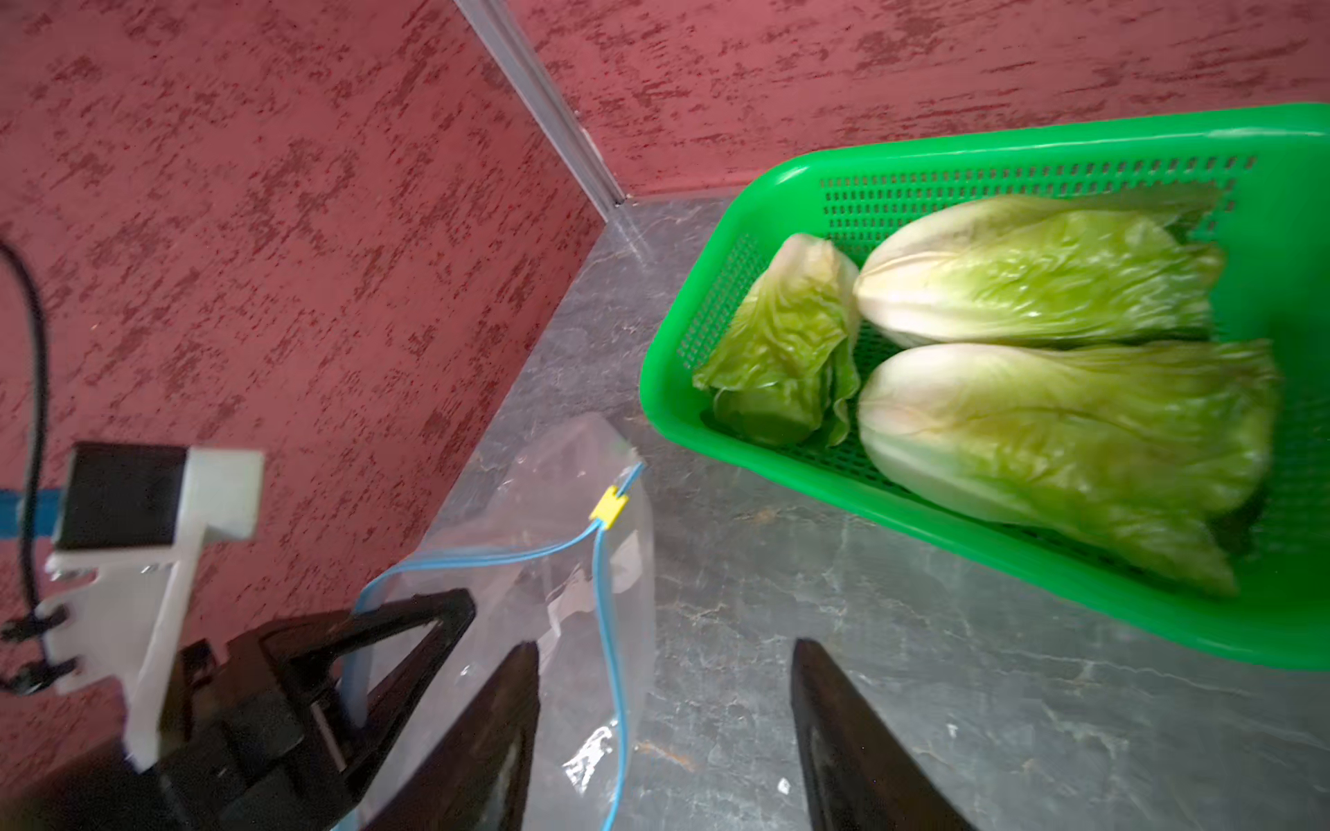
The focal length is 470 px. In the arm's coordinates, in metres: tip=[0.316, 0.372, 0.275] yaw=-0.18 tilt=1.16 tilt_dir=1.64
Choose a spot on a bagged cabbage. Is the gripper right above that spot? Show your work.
Bagged cabbage: pixel (1008, 269)
Where the gripper would land: (874, 737)
Error right in the picture ≈ 0.143 m
Error up in the picture ≈ 0.205 m
Picture right, in the arm's axes = (cos(yaw), sin(yaw)) = (cos(-0.18), sin(-0.18)) = (0.984, -0.179)
Picture up, in the arm's axes = (-sin(yaw), cos(yaw)) = (0.179, 0.984)
Move = error right * picture right + error up * picture up = 0.143 * (0.984, -0.179) + 0.205 * (0.179, 0.984) = (0.177, 0.176) m
New position = tip + move = (0.316, 0.372) + (0.177, 0.176) = (0.493, 0.548) m
Length of the move = sqrt(0.177^2 + 0.176^2) = 0.250 m
Lined up (within 0.02 m)? 0.250 >= 0.02, so no
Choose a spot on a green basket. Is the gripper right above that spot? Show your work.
Green basket: pixel (838, 194)
Where the gripper would land: (874, 737)
Error right in the picture ≈ 0.075 m (as if seen from straight overhead; perspective puts the point's pixel left of the landing spot)
Error up in the picture ≈ 0.363 m
Picture right, in the arm's axes = (cos(yaw), sin(yaw)) = (cos(-0.18), sin(-0.18)) = (0.984, -0.179)
Picture up, in the arm's axes = (-sin(yaw), cos(yaw)) = (0.179, 0.984)
Move = error right * picture right + error up * picture up = 0.075 * (0.984, -0.179) + 0.363 * (0.179, 0.984) = (0.139, 0.344) m
New position = tip + move = (0.316, 0.372) + (0.139, 0.344) = (0.455, 0.716) m
Length of the move = sqrt(0.139^2 + 0.344^2) = 0.371 m
Lined up (within 0.02 m)? 0.371 >= 0.02, so no
